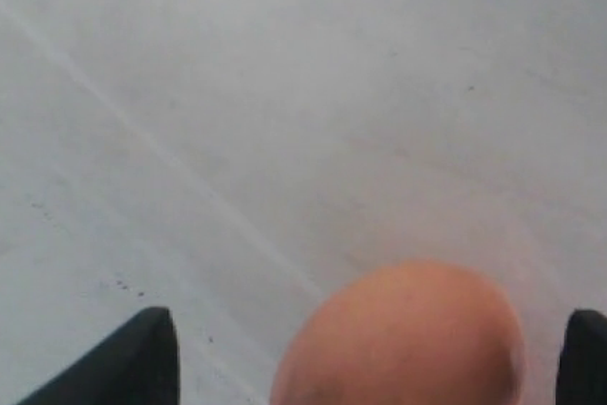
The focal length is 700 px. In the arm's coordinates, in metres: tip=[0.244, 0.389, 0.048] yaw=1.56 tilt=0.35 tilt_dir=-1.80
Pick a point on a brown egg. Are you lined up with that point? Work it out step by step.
Brown egg: pixel (394, 389)
Where the gripper would land: (375, 353)
Gap right in the image ≈ 0.004 m
Gap up in the image ≈ -0.005 m
Image right, in the arm's axes = (cos(yaw), sin(yaw)) = (cos(1.56), sin(1.56)) = (0.011, 1.000)
Image up, in the arm's axes = (-sin(yaw), cos(yaw)) = (-1.000, 0.011)
Move = gap right × image right + gap up × image up = 0.004 × (0.011, 1.000) + (-0.005) × (-1.000, 0.011) = (0.005, 0.004) m
New position = tip + move = (0.244, 0.389) + (0.005, 0.004) = (0.249, 0.393) m
Distance to move = √(0.005² + 0.004²) = 0.006 m
Lined up (within 0.02 m)? 0.006 < 0.02, so yes
